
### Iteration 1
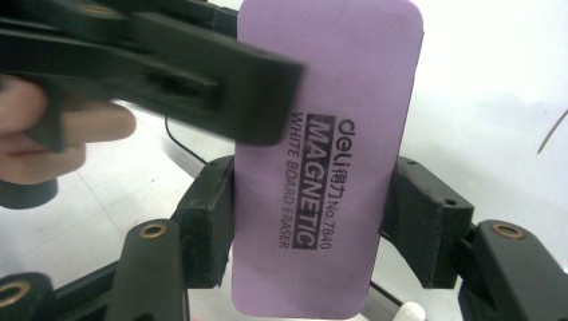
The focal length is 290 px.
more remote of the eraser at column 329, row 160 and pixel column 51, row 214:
pixel column 51, row 214

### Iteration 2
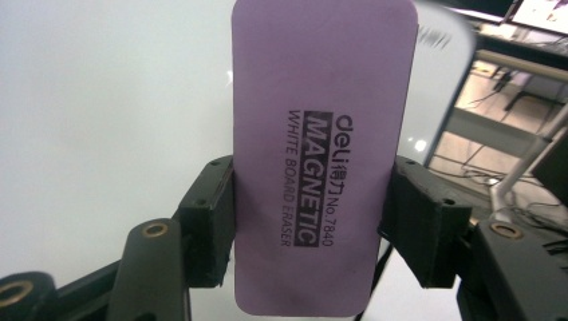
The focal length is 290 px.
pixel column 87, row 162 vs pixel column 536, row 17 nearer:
pixel column 87, row 162
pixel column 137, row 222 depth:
0.197 meters

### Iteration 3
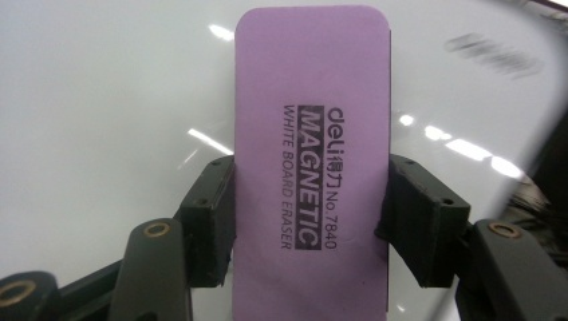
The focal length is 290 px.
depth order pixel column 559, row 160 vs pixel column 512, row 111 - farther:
pixel column 559, row 160
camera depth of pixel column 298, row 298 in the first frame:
0.096 meters

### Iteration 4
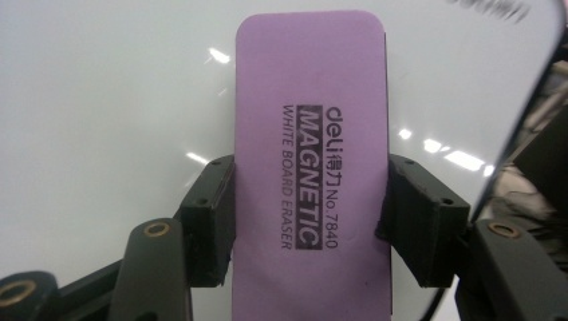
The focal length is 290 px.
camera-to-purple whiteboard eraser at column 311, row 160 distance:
0.087 meters
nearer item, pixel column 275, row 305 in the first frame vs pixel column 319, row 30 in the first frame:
pixel column 319, row 30 in the first frame
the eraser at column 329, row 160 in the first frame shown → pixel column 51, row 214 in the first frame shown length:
0.299 meters
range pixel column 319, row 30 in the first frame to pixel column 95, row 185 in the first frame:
0.309 meters
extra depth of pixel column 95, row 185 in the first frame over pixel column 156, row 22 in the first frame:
0.232 meters
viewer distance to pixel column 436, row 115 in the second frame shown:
0.161 meters
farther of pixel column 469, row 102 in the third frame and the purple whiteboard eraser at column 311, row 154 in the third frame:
pixel column 469, row 102 in the third frame
